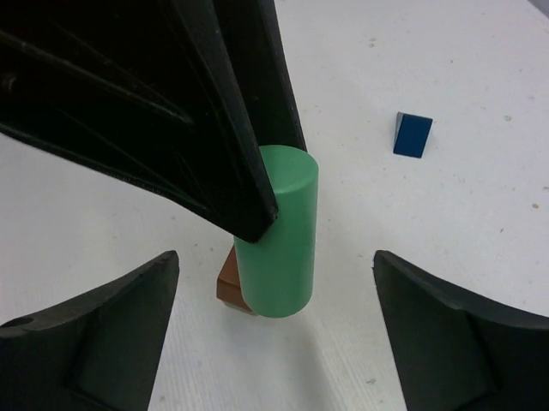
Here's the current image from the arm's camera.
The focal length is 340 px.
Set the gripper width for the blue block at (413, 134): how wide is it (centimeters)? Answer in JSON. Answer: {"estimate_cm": 3.1}
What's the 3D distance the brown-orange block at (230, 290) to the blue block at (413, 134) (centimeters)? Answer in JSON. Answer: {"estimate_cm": 23.9}
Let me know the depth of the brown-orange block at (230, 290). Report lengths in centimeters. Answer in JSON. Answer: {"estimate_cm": 24.9}
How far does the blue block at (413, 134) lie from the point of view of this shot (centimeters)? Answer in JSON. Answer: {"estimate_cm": 34.3}
